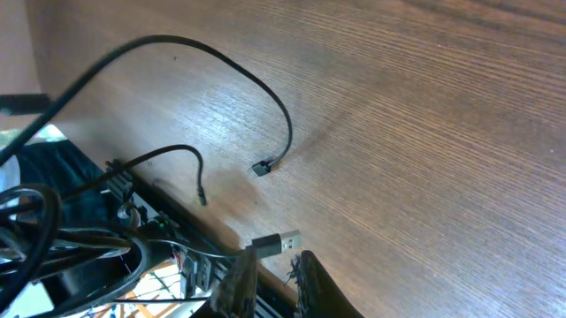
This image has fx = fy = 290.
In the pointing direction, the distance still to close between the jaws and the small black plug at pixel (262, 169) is 0.205 m.
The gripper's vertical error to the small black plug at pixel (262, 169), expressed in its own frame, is 0.068 m down.
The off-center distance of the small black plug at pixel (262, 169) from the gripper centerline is 0.021 m left.
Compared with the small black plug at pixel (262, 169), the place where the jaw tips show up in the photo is lower.
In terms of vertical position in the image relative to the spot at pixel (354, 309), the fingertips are further up.
